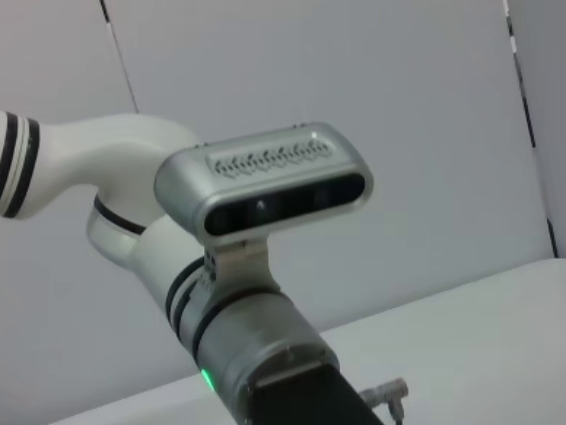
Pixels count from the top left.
estimated depth of the spot at pixel x=410, y=292	94.8 centimetres
the spot at pixel x=493, y=314 → the spot at pixel x=382, y=164 length	20.4 centimetres
depth reading for the spot at pixel x=181, y=35	87.9 centimetres
